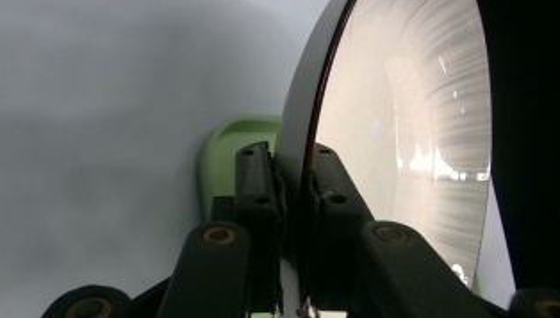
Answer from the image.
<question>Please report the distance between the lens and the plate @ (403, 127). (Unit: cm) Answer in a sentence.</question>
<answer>Along the camera's viewing axis, the plate @ (403, 127) is 20 cm out.</answer>
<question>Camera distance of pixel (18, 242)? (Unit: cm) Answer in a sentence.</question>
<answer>Seen from the camera, pixel (18, 242) lies at a depth of 14 cm.</answer>
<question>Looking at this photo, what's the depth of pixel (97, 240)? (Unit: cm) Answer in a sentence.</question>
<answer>Pixel (97, 240) has a depth from the camera of 17 cm.</answer>
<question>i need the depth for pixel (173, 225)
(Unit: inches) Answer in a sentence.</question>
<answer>In this image, the depth of pixel (173, 225) is roughly 8 in.</answer>
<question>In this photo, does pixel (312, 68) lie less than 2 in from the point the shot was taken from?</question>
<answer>nope</answer>
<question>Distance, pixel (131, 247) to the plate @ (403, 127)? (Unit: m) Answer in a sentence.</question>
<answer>The straight-line distance between pixel (131, 247) and the plate @ (403, 127) is 0.15 m.</answer>
